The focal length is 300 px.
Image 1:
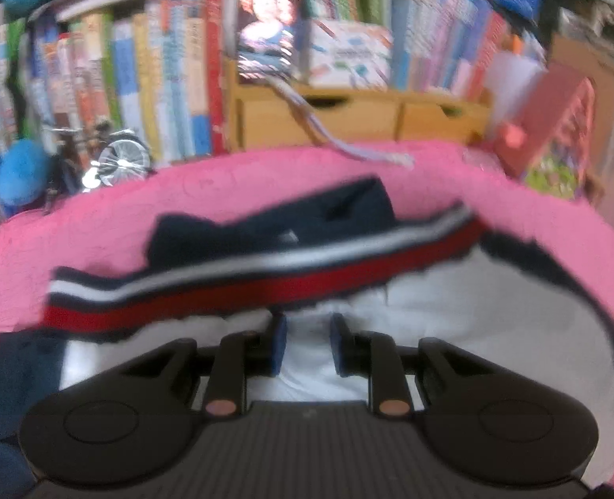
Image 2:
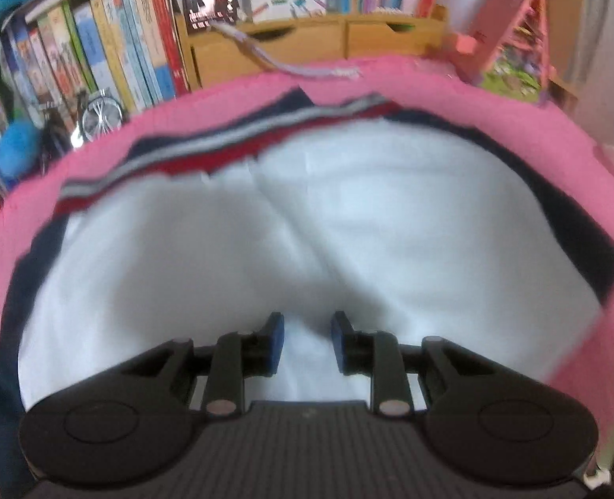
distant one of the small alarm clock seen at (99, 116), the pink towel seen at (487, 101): the pink towel
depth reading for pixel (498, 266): 15 centimeters
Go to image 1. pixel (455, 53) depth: 39 centimeters
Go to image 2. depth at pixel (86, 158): 28 centimeters
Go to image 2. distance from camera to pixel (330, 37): 37 centimeters
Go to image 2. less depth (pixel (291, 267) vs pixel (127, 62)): pixel (291, 267)
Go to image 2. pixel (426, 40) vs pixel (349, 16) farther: pixel (426, 40)
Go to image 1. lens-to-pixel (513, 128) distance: 37 centimeters
